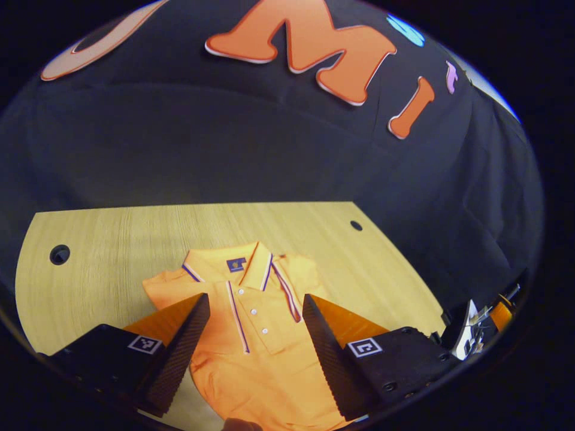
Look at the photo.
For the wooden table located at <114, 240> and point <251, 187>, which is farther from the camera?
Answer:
Point <251, 187>
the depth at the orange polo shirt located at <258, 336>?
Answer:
9.2 inches
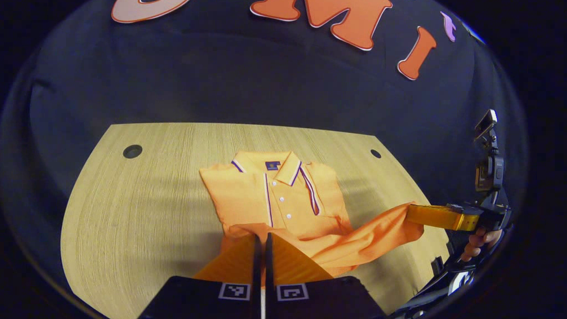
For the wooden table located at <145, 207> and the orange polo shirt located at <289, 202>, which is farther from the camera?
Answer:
The orange polo shirt
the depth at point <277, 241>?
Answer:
5.1 inches
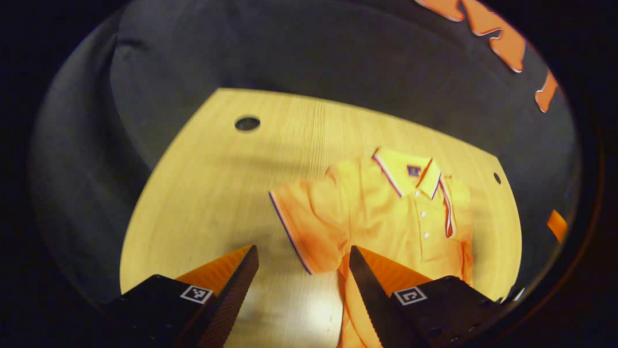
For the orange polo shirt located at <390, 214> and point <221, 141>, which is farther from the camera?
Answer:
Point <221, 141>
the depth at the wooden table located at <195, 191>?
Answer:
9.5 inches
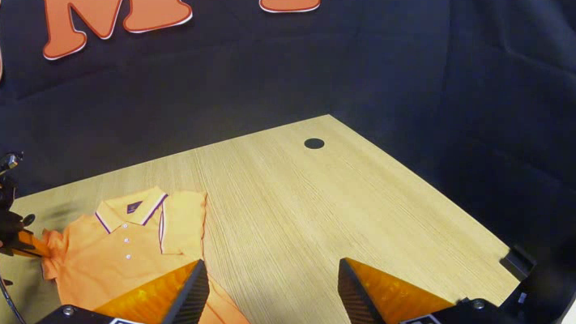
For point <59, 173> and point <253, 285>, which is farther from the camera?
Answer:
Point <59, 173>
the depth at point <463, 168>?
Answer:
25.5 inches
